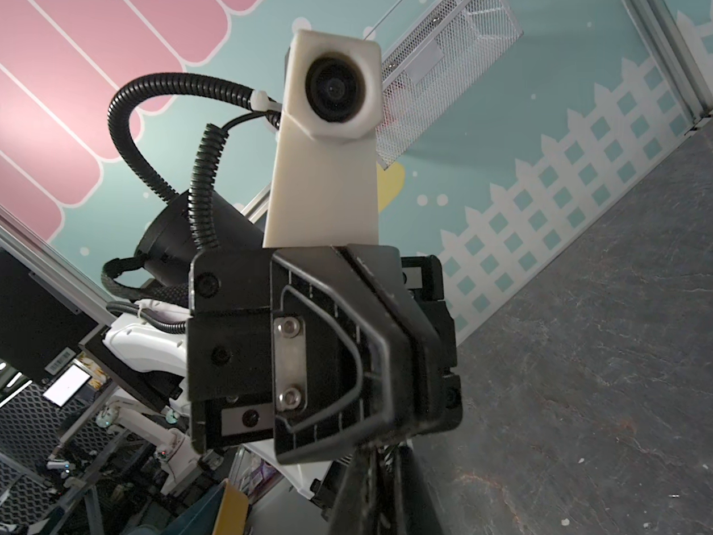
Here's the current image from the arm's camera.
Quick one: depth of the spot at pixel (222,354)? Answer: 14.0 centimeters, roughly.
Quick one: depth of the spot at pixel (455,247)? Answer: 72.0 centimeters, roughly.
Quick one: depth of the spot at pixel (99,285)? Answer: 73.1 centimeters, roughly.
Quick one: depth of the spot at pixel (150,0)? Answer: 60.2 centimeters, roughly.
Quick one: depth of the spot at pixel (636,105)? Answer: 65.0 centimeters, roughly.
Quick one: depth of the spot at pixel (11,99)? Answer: 64.1 centimeters, roughly.
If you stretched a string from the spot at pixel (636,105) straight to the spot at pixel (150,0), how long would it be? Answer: 83.4 centimeters
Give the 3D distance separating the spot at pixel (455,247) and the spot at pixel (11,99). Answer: Roughly 76.8 centimeters.
